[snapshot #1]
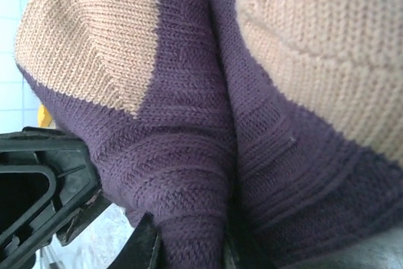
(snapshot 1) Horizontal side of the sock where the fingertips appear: right
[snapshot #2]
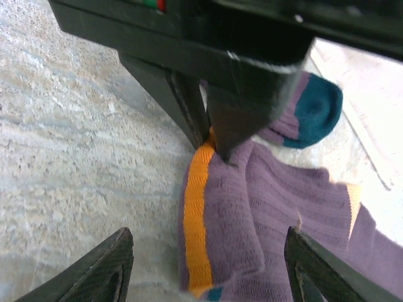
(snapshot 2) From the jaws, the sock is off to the right as seen in the photo.
